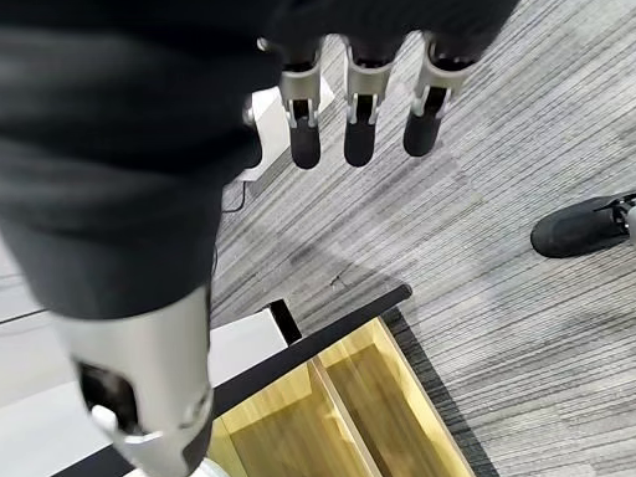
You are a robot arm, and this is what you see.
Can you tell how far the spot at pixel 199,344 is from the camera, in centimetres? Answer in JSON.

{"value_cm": 6.5}

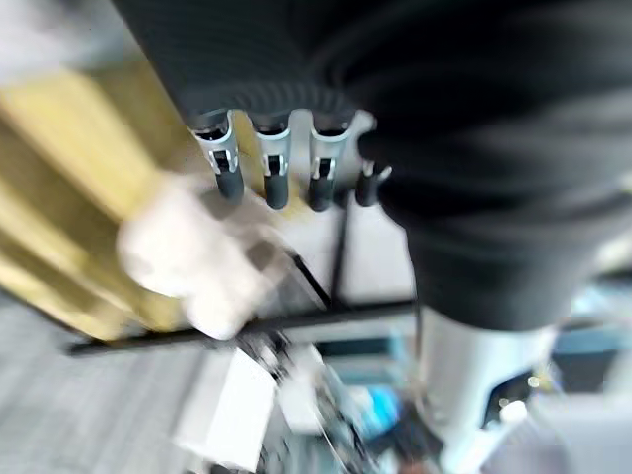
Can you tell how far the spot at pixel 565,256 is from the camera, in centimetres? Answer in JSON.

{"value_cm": 10.7}

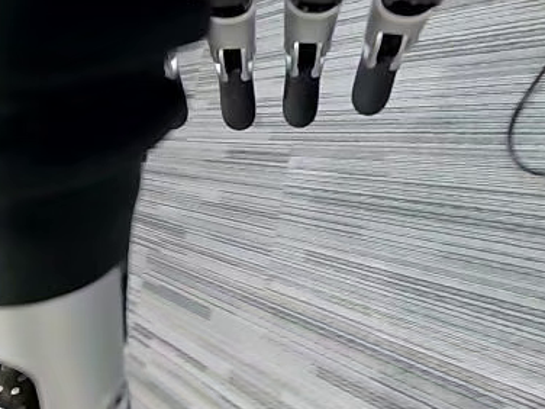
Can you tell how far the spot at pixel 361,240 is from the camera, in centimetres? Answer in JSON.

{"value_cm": 76.8}

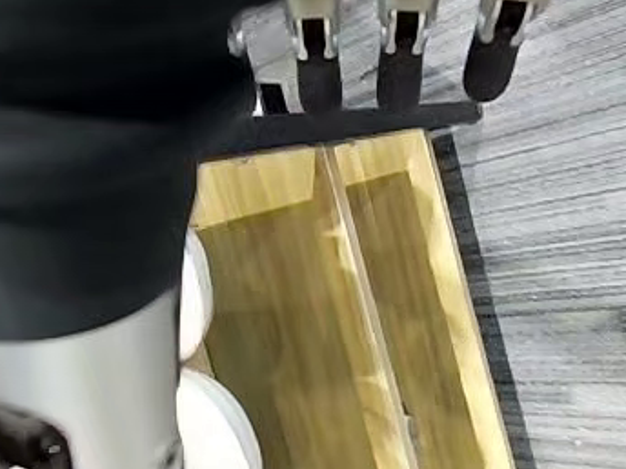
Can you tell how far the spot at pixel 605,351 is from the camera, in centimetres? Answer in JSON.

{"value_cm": 62.1}

